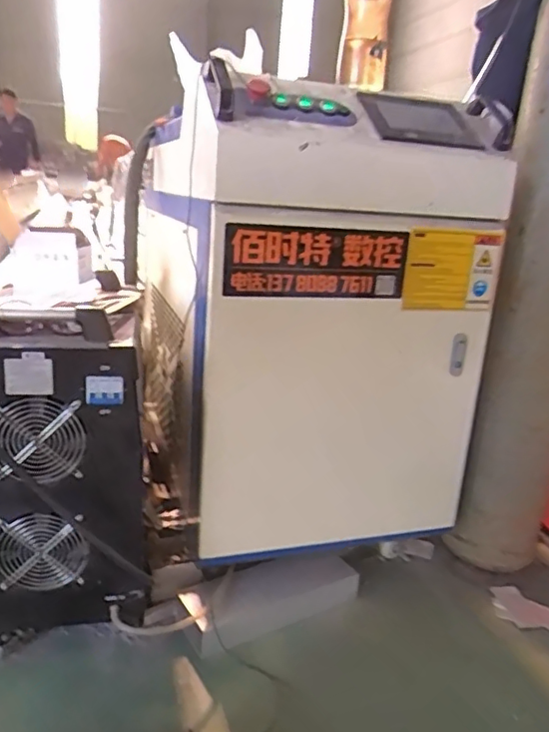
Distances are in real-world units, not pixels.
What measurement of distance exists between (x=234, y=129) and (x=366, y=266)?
0.31 metres

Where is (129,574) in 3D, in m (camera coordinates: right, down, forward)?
(-0.241, 0.346, 0.966)

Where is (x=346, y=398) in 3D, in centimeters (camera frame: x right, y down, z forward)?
(13.9, 6.3, 111.8)

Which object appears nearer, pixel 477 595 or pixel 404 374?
pixel 404 374

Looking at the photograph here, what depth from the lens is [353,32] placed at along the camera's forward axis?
105.4 cm

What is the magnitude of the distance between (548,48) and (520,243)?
0.35 metres

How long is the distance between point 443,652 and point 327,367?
1.871ft

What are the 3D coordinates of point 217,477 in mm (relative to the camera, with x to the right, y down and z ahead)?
(-104, 202, 1052)

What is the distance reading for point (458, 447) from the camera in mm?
1149

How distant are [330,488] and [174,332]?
491 mm

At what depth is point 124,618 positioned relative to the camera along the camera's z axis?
97.8 cm

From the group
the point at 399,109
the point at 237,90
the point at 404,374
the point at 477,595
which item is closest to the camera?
the point at 237,90

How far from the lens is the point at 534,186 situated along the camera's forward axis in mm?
1053

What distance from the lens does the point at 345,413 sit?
1125mm

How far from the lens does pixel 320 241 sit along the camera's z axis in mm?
953

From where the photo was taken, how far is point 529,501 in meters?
1.20

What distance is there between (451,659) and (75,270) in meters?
1.00

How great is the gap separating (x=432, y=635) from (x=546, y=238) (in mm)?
774

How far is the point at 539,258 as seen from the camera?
42.24 inches

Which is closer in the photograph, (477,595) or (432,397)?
(432,397)

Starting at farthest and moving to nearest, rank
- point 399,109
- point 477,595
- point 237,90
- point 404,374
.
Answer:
1. point 477,595
2. point 404,374
3. point 399,109
4. point 237,90

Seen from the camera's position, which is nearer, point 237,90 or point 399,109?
point 237,90

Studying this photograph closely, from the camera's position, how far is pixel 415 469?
3.671 ft
